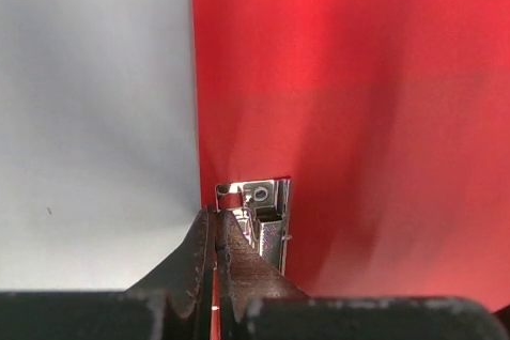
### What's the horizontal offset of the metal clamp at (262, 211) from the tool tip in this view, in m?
0.018 meters right.

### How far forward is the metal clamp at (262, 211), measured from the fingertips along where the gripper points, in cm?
0.7 centimeters.

